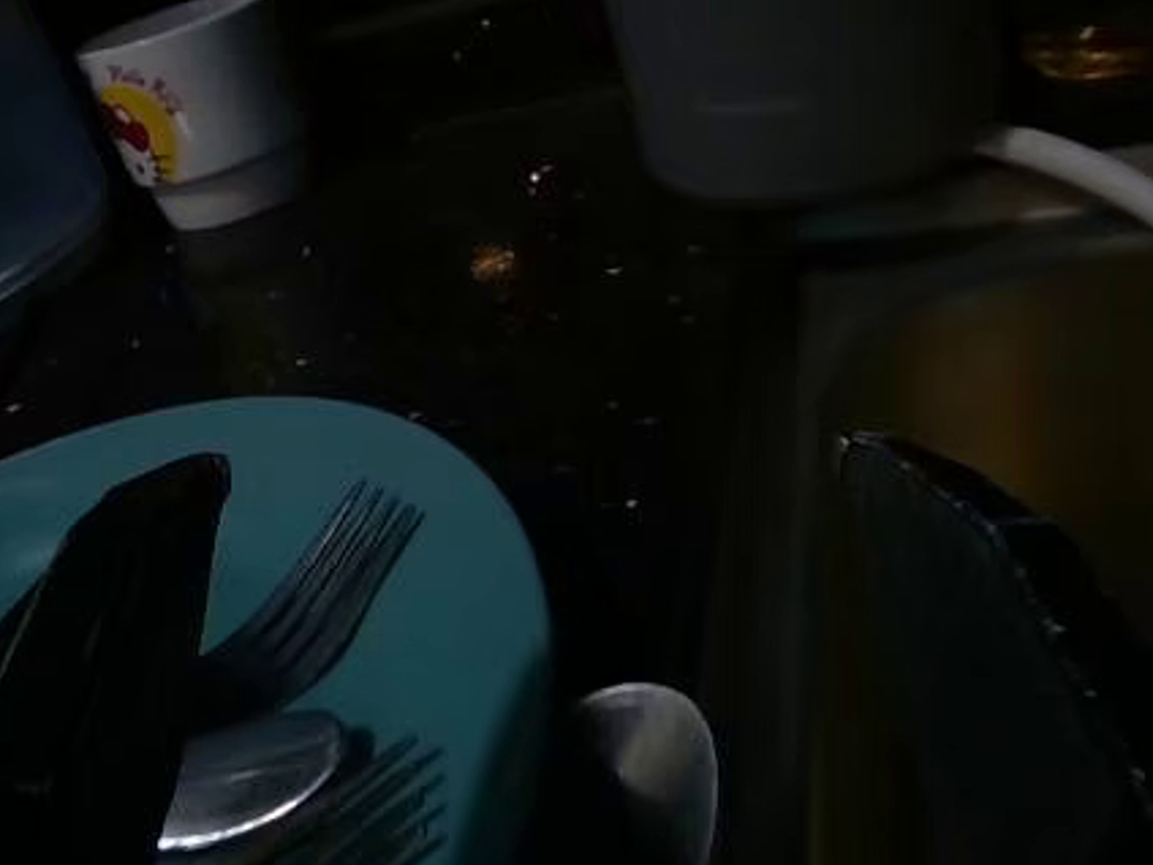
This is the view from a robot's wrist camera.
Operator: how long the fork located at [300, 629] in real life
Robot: 2.1 inches.
